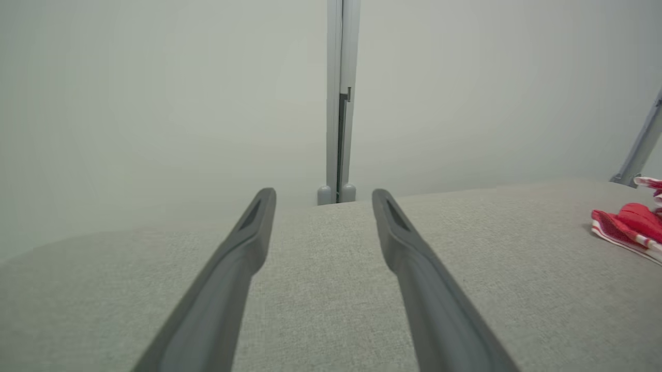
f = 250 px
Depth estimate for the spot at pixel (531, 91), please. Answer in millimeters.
699
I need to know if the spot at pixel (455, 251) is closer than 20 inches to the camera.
yes
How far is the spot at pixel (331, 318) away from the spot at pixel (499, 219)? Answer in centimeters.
28.1
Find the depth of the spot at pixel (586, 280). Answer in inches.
9.7
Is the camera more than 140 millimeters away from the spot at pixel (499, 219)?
yes
